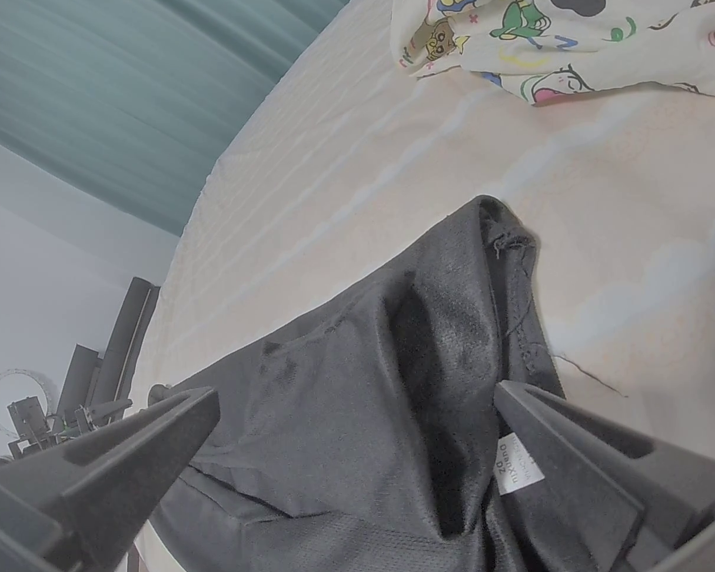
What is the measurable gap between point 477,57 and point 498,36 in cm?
2.0

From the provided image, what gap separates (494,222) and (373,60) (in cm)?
35.0

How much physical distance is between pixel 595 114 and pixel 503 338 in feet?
0.377

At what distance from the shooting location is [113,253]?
1949 millimetres

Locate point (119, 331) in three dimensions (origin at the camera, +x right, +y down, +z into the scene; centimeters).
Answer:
(-167.2, 37.6, 181.7)

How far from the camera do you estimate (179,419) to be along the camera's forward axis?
0.073 m

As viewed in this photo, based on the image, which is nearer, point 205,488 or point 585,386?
point 585,386

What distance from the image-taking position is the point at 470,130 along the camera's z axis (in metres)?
0.168

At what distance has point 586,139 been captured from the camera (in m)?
0.110

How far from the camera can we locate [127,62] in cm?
109.1

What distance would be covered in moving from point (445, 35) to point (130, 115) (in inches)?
79.89

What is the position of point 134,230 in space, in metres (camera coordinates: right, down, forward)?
(-1.828, -0.401, 2.107)

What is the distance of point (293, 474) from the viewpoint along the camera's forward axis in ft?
0.535

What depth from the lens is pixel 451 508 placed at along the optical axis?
0.337 feet

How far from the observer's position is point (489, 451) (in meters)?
0.104

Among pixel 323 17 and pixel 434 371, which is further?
pixel 323 17

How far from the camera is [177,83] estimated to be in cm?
125.6

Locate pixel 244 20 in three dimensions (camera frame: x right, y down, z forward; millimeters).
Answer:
(-515, -1180, 1005)

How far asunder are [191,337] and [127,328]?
1964 mm

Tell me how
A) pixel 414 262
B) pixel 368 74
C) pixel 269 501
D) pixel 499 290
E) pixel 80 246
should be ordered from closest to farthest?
pixel 499 290 < pixel 414 262 < pixel 269 501 < pixel 368 74 < pixel 80 246

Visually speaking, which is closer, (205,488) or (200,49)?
(205,488)

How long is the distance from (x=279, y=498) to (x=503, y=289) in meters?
0.184

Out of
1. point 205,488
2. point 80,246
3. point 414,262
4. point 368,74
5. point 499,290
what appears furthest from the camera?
point 80,246
